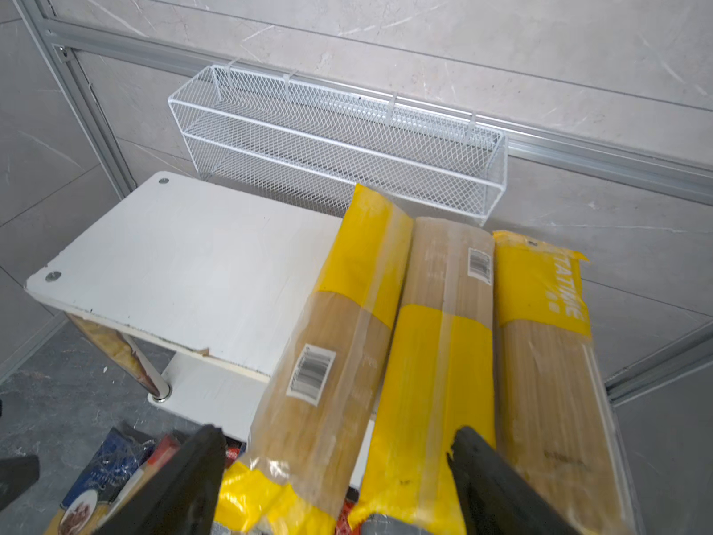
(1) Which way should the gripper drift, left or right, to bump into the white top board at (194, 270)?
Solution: left
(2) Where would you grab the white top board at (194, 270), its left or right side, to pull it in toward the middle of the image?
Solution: right
